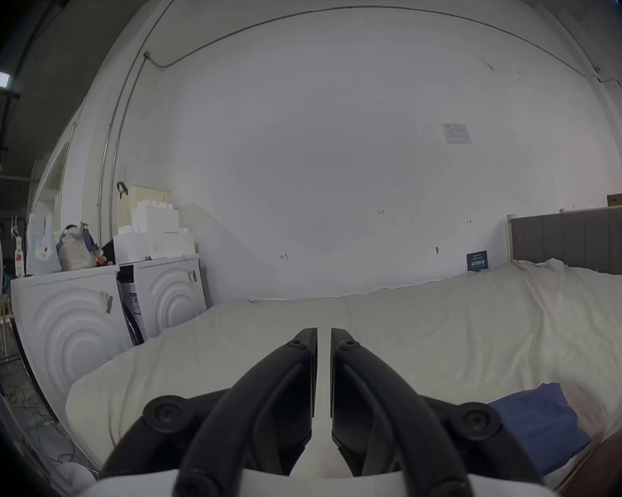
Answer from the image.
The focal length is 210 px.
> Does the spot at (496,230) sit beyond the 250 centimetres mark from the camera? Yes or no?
no
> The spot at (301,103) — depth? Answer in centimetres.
128.8 centimetres
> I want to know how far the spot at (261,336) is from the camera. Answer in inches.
28.4 inches
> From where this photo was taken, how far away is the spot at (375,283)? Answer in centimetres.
126.1 centimetres
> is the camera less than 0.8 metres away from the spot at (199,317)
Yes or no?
no
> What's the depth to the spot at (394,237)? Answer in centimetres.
123.2 centimetres
